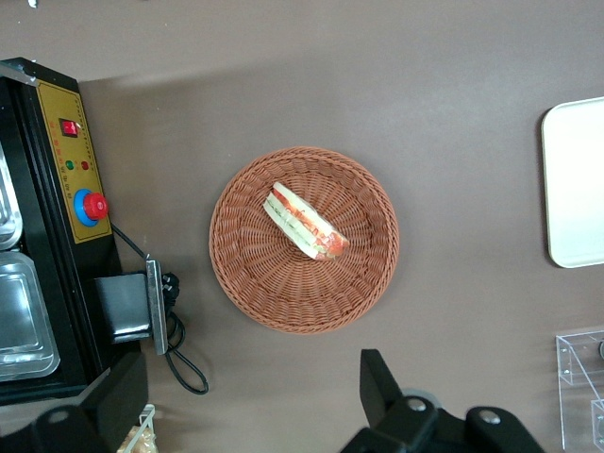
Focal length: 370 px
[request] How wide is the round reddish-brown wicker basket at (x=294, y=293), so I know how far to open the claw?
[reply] 29 cm.
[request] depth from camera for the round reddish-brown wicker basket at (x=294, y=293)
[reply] 62 cm.
